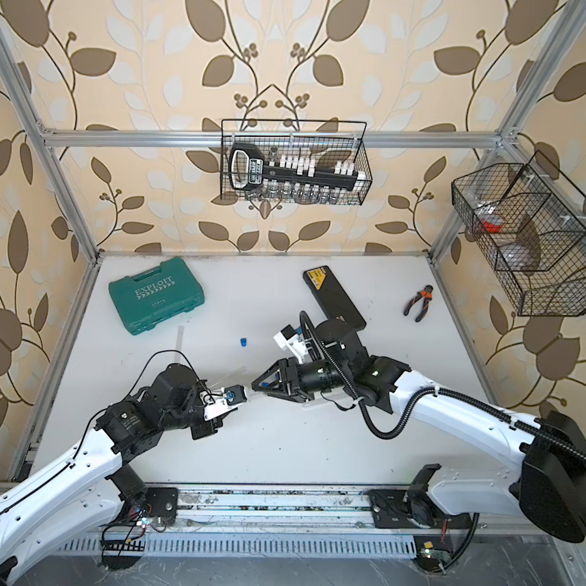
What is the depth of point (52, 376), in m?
1.002
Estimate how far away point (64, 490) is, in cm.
47.0
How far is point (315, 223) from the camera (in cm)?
117.0
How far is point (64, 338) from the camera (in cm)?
108.0
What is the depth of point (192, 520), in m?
0.743
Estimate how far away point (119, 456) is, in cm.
52.6
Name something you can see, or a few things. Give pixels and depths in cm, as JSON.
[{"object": "green plastic tool case", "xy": [144, 299], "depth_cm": 104.8}, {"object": "black flat tool case", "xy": [327, 292], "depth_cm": 110.7}]
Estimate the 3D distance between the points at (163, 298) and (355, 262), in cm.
63.9
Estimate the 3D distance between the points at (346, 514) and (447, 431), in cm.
36.5
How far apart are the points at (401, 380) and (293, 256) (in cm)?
72.3
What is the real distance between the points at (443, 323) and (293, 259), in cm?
49.5
